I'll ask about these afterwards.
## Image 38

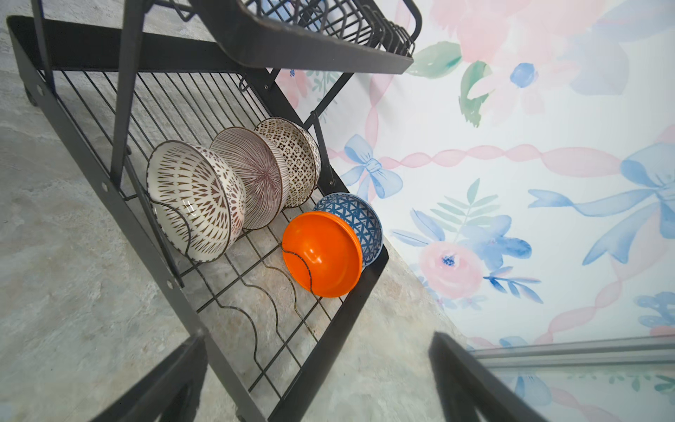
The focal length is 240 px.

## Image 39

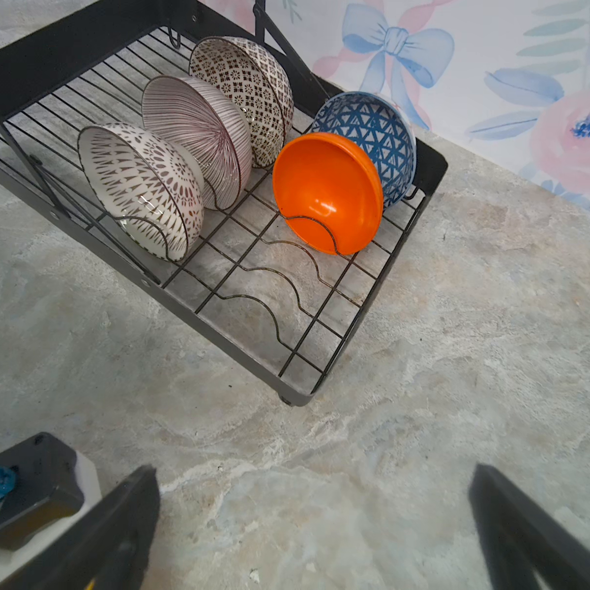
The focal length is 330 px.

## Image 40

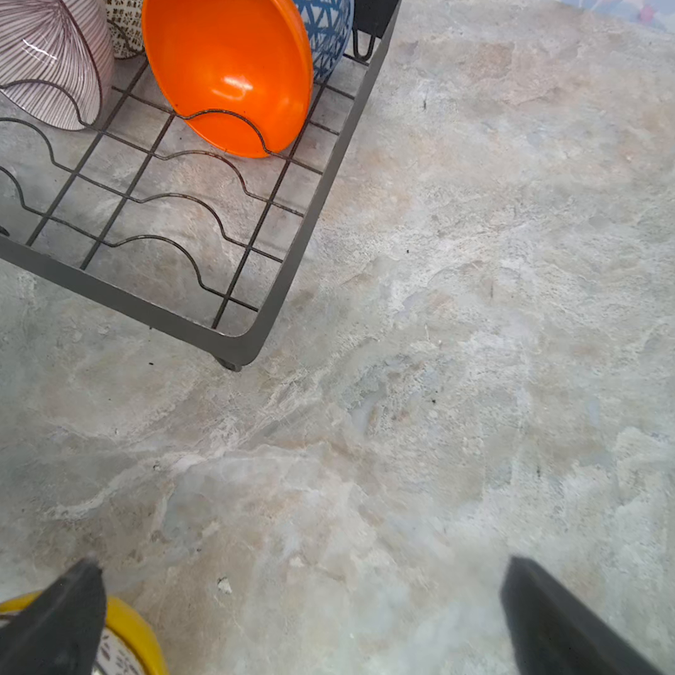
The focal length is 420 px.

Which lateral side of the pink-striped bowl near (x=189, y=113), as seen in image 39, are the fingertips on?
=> right
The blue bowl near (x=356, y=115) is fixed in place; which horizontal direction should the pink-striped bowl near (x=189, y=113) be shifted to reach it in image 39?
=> right
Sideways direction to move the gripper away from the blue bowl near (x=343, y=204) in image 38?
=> left
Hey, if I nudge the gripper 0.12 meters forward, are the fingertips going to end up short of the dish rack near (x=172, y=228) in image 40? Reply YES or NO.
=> YES
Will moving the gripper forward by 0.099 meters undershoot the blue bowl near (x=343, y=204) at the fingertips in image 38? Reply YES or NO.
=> YES
